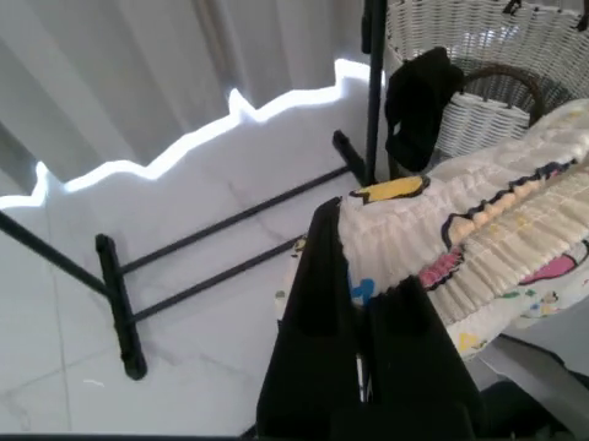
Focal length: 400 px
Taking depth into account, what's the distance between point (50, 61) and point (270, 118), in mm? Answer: 574 millimeters
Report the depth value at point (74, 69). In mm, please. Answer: 883 millimeters
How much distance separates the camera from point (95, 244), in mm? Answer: 1064 millimeters
